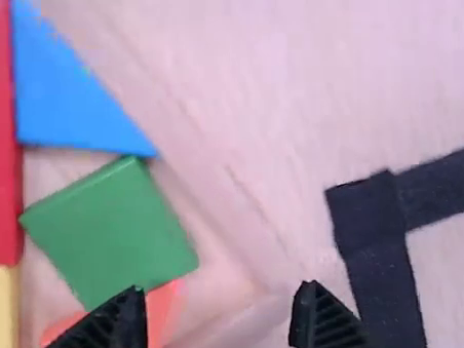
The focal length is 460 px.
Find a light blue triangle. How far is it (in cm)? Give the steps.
Pixel: (61, 98)
Opposite edges: (17, 132), (90, 72)
Size in pixels = √((90 - 17)² + (132 - 72)²) = 94 px
True size ≈ 2.4 cm
Distance = focal length · true size / size in pixels = 460 · 2.4 / 94 = 11.7 cm
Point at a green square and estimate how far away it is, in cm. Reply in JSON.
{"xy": [108, 231], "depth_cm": 12.7}
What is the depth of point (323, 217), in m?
0.133
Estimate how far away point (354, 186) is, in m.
0.130
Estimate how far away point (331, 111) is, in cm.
12.1
